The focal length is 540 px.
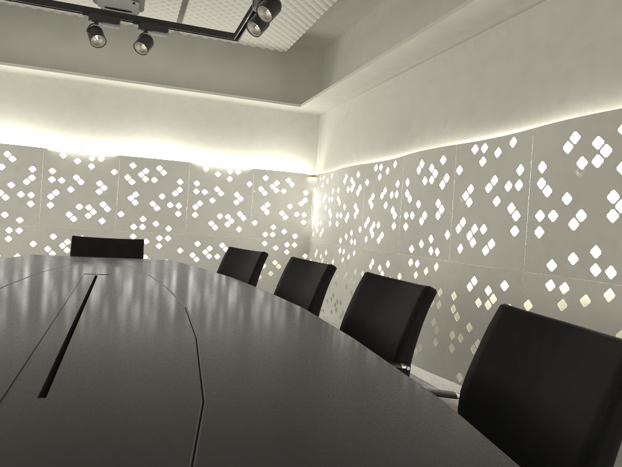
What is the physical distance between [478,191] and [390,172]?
105cm

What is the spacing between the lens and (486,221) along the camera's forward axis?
271 centimetres

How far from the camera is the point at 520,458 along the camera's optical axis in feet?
3.20

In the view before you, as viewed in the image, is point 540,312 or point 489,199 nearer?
point 540,312

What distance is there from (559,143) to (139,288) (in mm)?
1778

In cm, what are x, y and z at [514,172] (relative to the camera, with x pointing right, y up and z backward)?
(96, 29, -255)

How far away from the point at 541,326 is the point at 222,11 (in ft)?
12.3

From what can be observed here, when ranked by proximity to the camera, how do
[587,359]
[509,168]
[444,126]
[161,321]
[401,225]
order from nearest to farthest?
[587,359] < [161,321] < [509,168] < [444,126] < [401,225]

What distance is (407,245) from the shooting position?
347 cm

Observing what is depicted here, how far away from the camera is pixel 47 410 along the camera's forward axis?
65 cm

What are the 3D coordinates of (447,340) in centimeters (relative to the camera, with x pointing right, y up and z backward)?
(76, -59, -298)

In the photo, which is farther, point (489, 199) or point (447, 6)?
point (447, 6)

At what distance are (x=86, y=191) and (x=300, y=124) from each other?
2.08 meters

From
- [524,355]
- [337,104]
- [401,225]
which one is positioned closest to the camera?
[524,355]

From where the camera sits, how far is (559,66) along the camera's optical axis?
2408 mm

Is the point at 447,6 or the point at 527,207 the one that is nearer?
the point at 527,207

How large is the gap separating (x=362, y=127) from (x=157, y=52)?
2.02 meters

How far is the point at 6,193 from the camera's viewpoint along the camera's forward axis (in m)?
4.39

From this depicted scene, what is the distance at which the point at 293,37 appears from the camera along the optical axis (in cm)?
459

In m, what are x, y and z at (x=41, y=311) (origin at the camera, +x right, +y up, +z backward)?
(-0.64, -0.19, -1.28)

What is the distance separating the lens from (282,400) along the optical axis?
745mm

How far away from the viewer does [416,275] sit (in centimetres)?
346

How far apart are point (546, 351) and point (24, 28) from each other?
491cm
